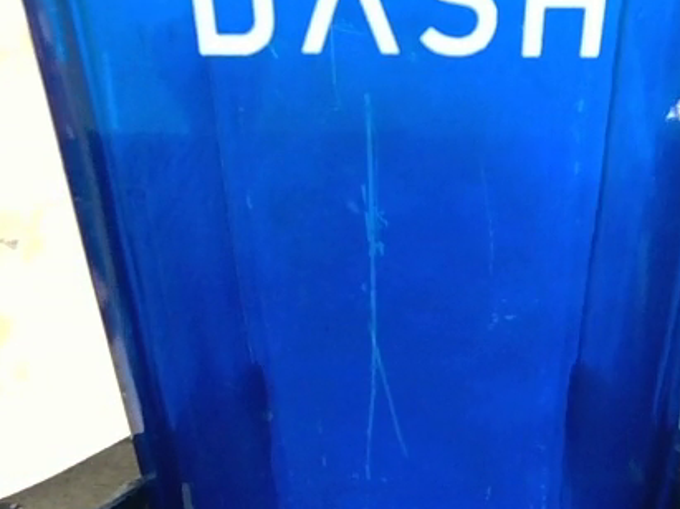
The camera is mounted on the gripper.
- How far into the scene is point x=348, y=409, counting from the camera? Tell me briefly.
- 8.9 cm.
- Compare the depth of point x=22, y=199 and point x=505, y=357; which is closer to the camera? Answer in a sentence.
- That's point x=505, y=357.
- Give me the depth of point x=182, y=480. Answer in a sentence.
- The camera is 9.0 cm from point x=182, y=480.
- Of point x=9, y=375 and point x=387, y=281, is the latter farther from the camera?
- no
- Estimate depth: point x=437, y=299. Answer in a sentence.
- I'd estimate 8.5 cm.
